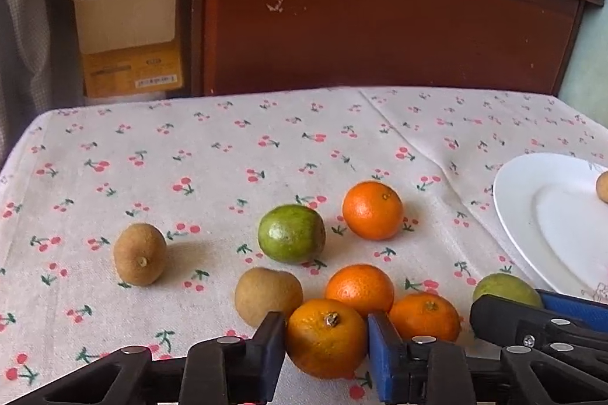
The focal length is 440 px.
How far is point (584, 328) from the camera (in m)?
0.123
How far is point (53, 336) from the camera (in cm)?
15.7
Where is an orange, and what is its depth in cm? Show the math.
Location: (324, 335)
Opposite edges: (326, 299), (326, 378)
Apparent span = 378 - 299 = 79 px
Actual span ≈ 2.7 cm
Distance = focal length · actual span / apparent span = 440 · 2.7 / 79 = 15.0 cm
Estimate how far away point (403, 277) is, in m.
0.221
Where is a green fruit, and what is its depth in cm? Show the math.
Location: (292, 232)
Opposite edges: (258, 233), (325, 233)
Apparent span = 325 - 258 = 67 px
Actual span ≈ 3.2 cm
Distance = focal length · actual span / apparent span = 440 · 3.2 / 67 = 21.0 cm
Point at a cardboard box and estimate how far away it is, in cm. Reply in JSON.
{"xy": [123, 6], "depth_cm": 41.7}
